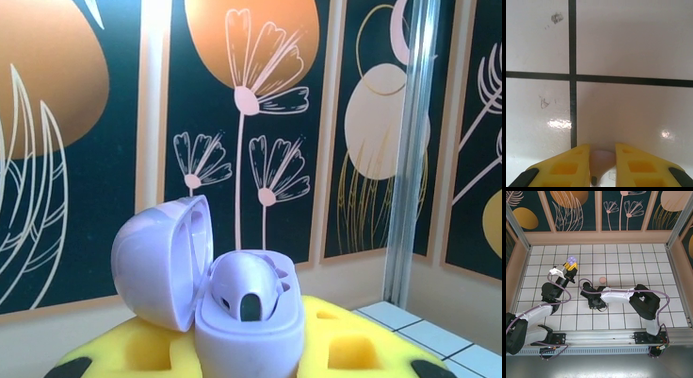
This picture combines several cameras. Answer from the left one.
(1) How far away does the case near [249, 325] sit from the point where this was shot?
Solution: 0.062m
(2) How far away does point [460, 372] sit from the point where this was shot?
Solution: 0.600m
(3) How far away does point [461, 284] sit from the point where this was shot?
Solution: 0.786m
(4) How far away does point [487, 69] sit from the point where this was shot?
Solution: 0.730m
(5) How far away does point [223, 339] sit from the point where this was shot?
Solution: 0.061m
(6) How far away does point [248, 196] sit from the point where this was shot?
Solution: 0.645m
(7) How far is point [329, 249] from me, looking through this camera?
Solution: 0.781m
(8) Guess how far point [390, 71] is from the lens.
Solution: 0.805m
